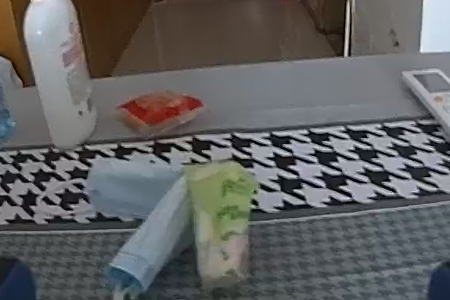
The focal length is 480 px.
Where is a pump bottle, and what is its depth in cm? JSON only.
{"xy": [58, 63], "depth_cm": 40.9}
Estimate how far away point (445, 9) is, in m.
1.298
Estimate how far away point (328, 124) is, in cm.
45.0
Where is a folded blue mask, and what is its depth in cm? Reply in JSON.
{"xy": [130, 184], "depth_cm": 33.9}
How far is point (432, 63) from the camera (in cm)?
56.0
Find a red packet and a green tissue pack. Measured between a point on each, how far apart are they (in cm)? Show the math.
Red packet: pixel (160, 110), depth ~ 45.1 cm
Green tissue pack: pixel (222, 220), depth ~ 27.9 cm
Offset across the image ~ 9.4 cm
Depth offset = 45.1 - 27.9 = 17.2 cm
Straight-line distance = sqrt(offset across the image**2 + depth offset**2) = sqrt(9.4**2 + 17.2**2) = 19.6 cm
